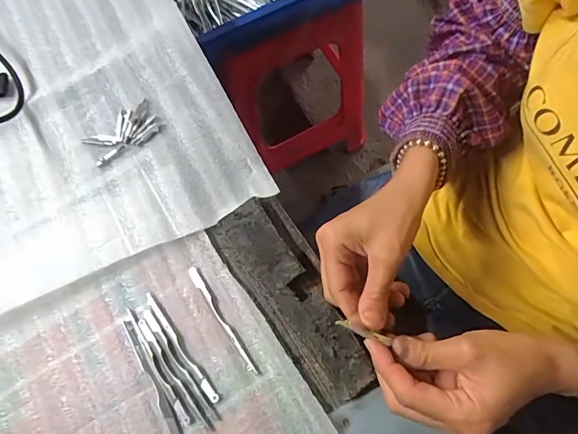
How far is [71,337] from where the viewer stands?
1.146 feet

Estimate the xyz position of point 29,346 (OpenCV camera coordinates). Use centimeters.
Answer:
(-21.8, 10.9, 34.9)

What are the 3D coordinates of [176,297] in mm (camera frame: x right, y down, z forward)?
(-96, 69, 354)

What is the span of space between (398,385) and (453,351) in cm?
4.4

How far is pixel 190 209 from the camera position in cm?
37.2

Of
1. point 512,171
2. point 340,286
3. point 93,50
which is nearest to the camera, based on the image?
point 340,286

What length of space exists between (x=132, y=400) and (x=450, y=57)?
39.1cm

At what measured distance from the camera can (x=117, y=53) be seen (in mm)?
420

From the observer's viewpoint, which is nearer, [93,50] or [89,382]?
[89,382]

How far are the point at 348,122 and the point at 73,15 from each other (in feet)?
1.98

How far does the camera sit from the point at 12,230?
1.236 feet

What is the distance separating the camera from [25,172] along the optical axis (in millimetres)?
396

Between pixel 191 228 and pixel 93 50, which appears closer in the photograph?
pixel 191 228

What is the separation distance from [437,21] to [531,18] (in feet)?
0.32

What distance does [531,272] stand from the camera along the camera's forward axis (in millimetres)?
371

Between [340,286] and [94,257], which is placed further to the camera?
[94,257]

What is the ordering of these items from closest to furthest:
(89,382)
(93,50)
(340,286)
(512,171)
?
(340,286)
(89,382)
(512,171)
(93,50)

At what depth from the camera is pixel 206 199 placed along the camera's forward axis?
1.241 feet

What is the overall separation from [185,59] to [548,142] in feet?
1.07

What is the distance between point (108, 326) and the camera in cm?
35.0

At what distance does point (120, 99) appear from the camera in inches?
16.23

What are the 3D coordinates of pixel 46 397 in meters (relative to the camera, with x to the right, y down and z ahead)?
(-0.195, 0.146, 0.336)

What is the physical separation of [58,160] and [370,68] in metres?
0.88
